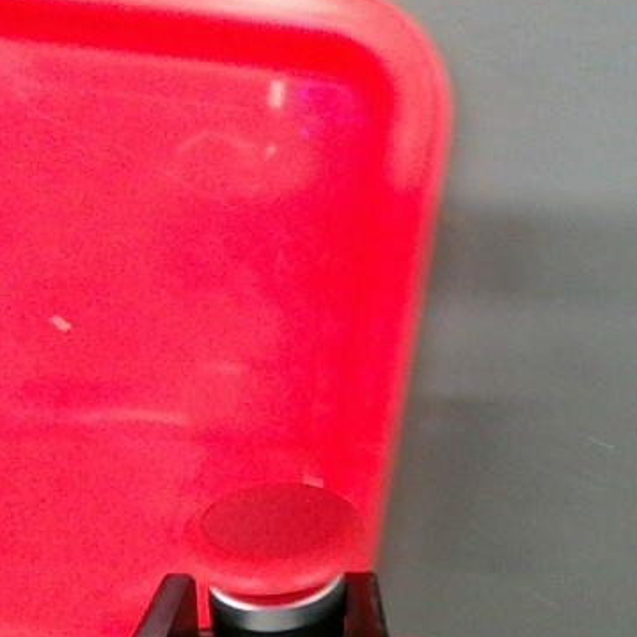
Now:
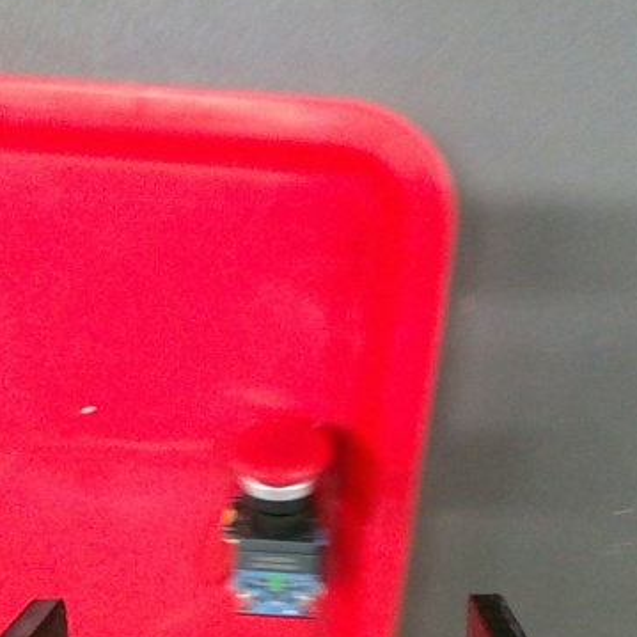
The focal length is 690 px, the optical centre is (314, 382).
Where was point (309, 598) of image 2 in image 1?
hidden
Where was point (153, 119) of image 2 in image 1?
out of view
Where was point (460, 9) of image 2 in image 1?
out of view
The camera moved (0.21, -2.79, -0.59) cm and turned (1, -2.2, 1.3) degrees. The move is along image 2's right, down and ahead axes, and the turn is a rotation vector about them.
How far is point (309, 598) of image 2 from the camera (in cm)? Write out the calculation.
Match in image 1: hidden, so can't triangulate
Depth by eye ≈ 27.6 cm
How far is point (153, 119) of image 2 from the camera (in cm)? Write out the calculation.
Match in image 1: out of view, so can't triangulate
Depth by eye ≈ 21.3 cm
